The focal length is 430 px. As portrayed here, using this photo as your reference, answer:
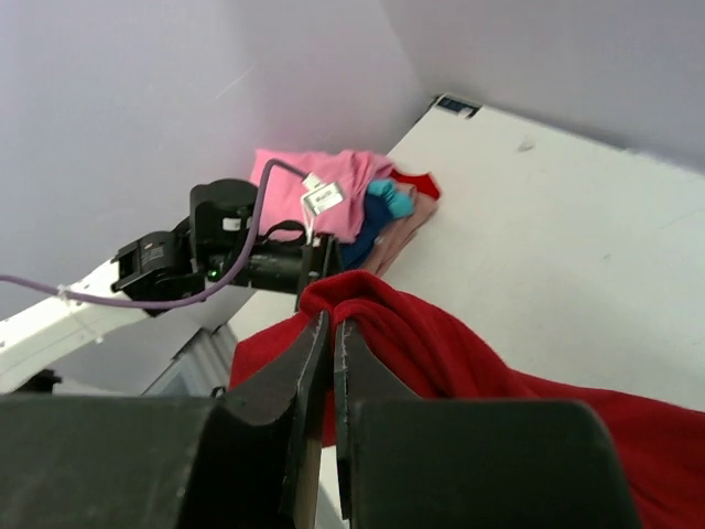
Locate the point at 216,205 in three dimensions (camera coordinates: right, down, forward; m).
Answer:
(-0.139, -0.067, 0.439)

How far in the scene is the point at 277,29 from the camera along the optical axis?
2.441 ft

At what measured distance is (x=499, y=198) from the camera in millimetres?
750

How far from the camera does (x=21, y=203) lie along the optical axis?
65.5 centimetres

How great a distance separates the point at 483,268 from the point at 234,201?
42.5 cm

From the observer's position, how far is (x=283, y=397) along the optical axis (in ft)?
0.249

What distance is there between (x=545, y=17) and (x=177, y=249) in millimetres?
578

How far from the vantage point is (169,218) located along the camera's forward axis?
80.1cm

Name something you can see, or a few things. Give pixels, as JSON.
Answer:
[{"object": "red cloth", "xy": [441, 341]}]

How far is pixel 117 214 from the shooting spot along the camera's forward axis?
0.744 metres

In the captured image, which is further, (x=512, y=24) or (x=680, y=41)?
(x=512, y=24)

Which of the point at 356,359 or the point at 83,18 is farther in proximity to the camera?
the point at 83,18

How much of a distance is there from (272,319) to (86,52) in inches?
21.29

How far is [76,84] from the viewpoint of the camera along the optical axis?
2.044ft

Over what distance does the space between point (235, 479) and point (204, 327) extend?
1.006 m

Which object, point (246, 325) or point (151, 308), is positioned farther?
point (246, 325)

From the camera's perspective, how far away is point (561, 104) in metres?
0.711

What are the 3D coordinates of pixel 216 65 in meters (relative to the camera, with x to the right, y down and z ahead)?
(-0.229, -0.345, 0.719)
